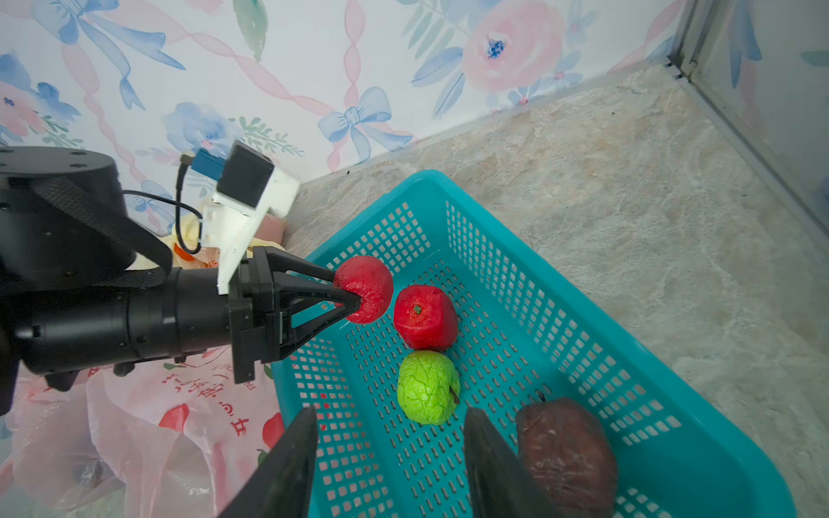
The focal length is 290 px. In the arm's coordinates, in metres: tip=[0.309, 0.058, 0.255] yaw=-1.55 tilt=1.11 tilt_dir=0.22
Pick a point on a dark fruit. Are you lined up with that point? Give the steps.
Dark fruit: at (564, 448)
Going straight down, the gripper lands at: (495, 458)
Offset right in the image ≈ 0.059 m
Offset up in the image ≈ 0.003 m
Image right, in the arm's axes = (cos(yaw), sin(yaw)) = (cos(-1.55), sin(-1.55)) = (0.021, -1.000)
Image up, in the arm's axes = (-sin(yaw), cos(yaw)) = (1.000, 0.021)
Move = offset right · image right + offset up · image up = 0.059 · (0.021, -1.000) + 0.003 · (1.000, 0.021) = (0.004, -0.059) m
New position = tip + move = (0.309, 0.058) + (0.004, -0.059) = (0.313, -0.001) m
Length of the move = √(0.004² + (-0.059)²) = 0.059 m
Lined up (within 0.02 m)? 0.059 ≥ 0.02, so no
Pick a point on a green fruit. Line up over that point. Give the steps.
Green fruit: at (428, 387)
Going straight down, the gripper lands at: (495, 458)
Offset right in the image ≈ -0.045 m
Offset up in the image ≈ 0.052 m
Image right, in the arm's axes = (cos(yaw), sin(yaw)) = (cos(-1.55), sin(-1.55)) = (0.021, -1.000)
Image up, in the arm's axes = (-sin(yaw), cos(yaw)) = (1.000, 0.021)
Move = offset right · image right + offset up · image up = -0.045 · (0.021, -1.000) + 0.052 · (1.000, 0.021) = (0.051, 0.046) m
New position = tip + move = (0.309, 0.058) + (0.051, 0.046) = (0.360, 0.104) m
Length of the move = √(0.051² + 0.046²) = 0.069 m
Lined up before the move (within 0.02 m)? 0.069 ≥ 0.02, so no
